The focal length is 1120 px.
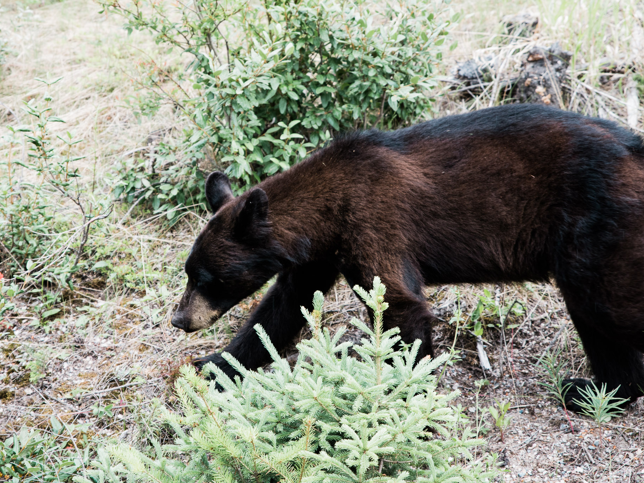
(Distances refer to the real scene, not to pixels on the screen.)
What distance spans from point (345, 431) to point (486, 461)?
1451 millimetres

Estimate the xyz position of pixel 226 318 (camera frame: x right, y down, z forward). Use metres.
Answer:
(-0.80, 0.65, 9.32)

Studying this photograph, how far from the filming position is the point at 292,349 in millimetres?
8923

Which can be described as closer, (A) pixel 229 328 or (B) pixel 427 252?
(B) pixel 427 252

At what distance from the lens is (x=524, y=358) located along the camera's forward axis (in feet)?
28.1

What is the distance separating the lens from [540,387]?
804cm

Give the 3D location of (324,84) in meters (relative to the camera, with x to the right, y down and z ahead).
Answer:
(0.02, -1.49, 10.59)

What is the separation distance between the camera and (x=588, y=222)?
6603 mm

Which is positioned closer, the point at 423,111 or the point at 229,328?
the point at 229,328

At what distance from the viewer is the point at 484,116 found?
7578mm

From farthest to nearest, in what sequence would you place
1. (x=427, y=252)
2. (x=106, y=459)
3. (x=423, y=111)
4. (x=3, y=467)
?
1. (x=423, y=111)
2. (x=427, y=252)
3. (x=3, y=467)
4. (x=106, y=459)

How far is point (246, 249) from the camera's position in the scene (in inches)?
294

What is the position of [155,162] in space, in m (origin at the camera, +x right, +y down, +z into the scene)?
(-1.74, -0.82, 11.64)

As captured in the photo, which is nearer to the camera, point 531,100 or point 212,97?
point 212,97

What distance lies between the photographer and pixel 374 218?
23.5ft

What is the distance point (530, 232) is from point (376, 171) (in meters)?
1.10

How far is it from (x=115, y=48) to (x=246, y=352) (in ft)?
29.6

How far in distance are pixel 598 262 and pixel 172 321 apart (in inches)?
116

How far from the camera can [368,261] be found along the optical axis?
6.96 m

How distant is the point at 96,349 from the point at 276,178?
2.15 metres

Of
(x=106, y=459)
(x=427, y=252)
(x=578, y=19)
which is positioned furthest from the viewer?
(x=578, y=19)

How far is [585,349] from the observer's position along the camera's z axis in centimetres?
763

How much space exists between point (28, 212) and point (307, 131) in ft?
9.41
